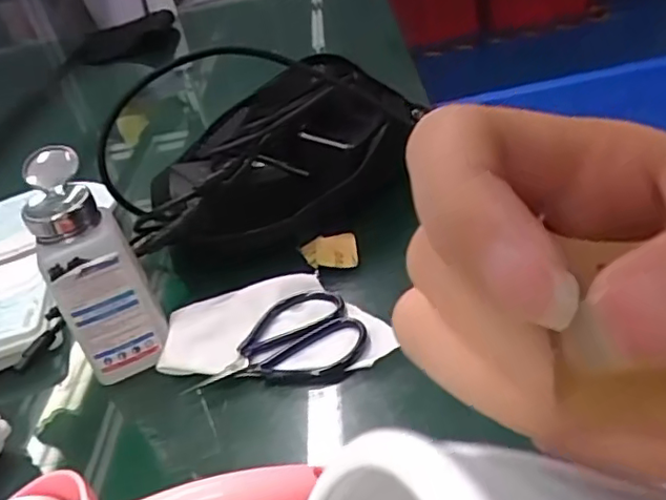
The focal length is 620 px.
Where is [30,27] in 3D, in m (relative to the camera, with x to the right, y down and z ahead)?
(-0.620, -0.456, 1.273)

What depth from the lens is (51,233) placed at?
360 mm

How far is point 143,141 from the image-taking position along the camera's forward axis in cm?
138.3

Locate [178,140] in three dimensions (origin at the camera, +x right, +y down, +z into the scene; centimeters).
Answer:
(-36.8, -26.1, 147.1)

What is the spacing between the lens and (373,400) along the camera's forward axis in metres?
0.361

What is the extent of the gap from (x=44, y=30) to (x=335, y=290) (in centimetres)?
108.2

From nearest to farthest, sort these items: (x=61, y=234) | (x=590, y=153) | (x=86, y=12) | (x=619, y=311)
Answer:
1. (x=619, y=311)
2. (x=590, y=153)
3. (x=61, y=234)
4. (x=86, y=12)

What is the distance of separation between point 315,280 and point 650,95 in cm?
51.6

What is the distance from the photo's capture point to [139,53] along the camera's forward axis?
44.02 inches

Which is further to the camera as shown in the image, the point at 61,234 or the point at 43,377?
the point at 43,377

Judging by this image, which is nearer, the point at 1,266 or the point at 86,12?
the point at 1,266

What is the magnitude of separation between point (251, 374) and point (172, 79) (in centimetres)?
101.0

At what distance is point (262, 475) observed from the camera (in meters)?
0.292

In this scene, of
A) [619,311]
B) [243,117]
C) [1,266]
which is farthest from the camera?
[243,117]

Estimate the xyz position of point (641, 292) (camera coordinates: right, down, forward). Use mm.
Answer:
(43, 6, 87)

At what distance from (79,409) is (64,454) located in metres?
0.040

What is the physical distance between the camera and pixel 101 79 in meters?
1.141

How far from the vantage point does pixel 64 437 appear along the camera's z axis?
49.5 centimetres

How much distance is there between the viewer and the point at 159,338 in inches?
16.23

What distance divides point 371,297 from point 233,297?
0.322 feet

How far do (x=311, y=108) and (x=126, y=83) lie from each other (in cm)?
76.5

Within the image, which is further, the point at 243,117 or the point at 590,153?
the point at 243,117

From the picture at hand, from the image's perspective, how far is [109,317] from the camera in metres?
0.391
